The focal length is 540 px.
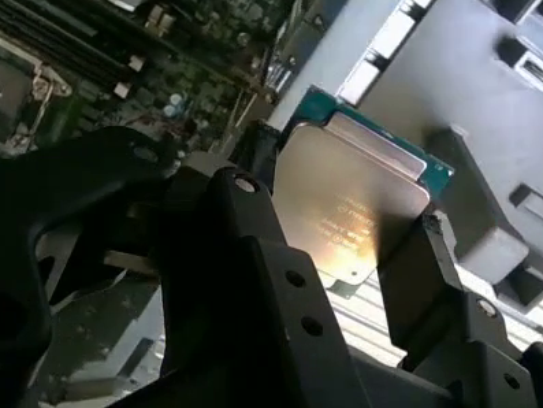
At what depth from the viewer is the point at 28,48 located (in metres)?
0.35

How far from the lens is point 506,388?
86 mm

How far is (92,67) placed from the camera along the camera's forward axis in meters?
0.36

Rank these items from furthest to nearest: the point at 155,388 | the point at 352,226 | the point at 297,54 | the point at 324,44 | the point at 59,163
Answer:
the point at 297,54, the point at 324,44, the point at 352,226, the point at 59,163, the point at 155,388

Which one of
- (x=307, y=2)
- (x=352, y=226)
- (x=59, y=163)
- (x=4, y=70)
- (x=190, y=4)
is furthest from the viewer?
(x=4, y=70)

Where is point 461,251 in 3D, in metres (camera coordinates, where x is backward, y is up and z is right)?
(-0.278, -0.025, 0.101)

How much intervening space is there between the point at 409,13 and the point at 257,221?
0.965 feet

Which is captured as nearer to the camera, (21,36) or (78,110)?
(21,36)

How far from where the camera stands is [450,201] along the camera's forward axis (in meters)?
0.32

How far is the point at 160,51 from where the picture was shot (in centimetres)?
35.0

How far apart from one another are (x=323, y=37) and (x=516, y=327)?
1.306ft

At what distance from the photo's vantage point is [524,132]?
1.239 ft

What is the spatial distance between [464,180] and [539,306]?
218mm

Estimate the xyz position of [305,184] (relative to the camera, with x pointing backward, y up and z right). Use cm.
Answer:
(-13.9, 0.5, 0.9)

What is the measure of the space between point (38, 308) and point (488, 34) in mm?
350

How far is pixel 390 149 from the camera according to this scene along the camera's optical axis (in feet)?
0.44

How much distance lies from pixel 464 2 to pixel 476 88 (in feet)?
0.19

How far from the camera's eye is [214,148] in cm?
37.4

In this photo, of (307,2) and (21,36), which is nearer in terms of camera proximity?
(307,2)

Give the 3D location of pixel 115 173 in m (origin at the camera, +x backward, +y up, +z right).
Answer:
(-0.100, 0.006, -0.028)

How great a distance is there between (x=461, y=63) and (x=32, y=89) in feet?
0.94

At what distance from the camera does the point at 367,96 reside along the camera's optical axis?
37.4 cm

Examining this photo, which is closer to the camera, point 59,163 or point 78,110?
point 59,163
